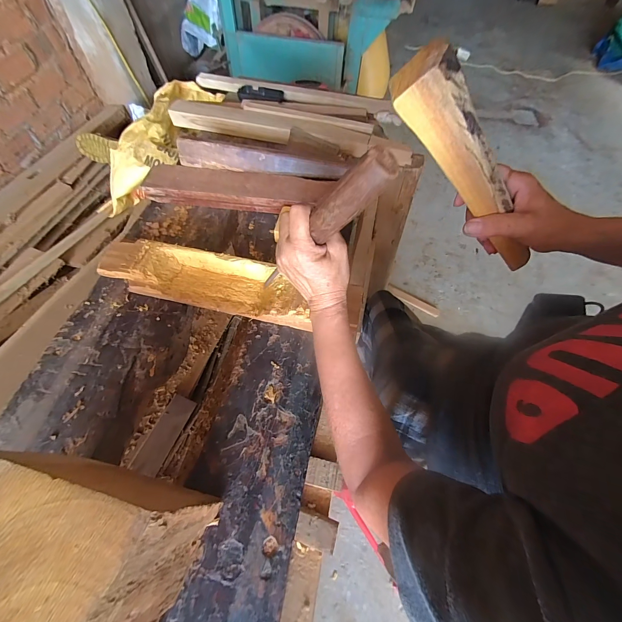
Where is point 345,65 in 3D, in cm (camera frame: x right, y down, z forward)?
(18.4, -131.7, 156.4)

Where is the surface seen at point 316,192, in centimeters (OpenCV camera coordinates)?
(1.0, -22.1, 54.3)

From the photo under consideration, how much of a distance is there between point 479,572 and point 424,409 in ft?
0.875

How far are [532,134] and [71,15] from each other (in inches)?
105.43

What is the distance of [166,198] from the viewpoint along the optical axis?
0.555m

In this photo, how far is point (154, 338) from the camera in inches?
16.83

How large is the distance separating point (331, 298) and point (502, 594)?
9.89 inches

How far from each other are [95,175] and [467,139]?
153.9 centimetres

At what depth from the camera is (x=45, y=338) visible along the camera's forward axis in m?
0.704

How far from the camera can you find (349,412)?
30.3 centimetres

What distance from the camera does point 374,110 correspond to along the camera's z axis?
71.1 centimetres

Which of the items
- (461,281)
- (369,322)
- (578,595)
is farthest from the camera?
(461,281)

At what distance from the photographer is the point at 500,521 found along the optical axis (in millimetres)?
158

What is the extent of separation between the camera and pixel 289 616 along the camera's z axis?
0.338m

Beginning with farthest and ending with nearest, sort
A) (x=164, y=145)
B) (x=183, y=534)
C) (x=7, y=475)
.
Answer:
(x=164, y=145) > (x=183, y=534) > (x=7, y=475)

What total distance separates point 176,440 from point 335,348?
673 mm

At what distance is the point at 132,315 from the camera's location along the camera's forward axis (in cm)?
44.5

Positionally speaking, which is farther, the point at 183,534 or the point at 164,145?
the point at 164,145

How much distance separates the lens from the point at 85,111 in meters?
1.366

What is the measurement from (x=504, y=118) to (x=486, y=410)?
2.706 metres

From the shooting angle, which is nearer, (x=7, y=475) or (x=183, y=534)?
(x=7, y=475)

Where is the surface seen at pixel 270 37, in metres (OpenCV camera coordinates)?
(-0.202, -1.349, 1.437)

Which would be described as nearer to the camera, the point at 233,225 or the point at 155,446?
the point at 233,225
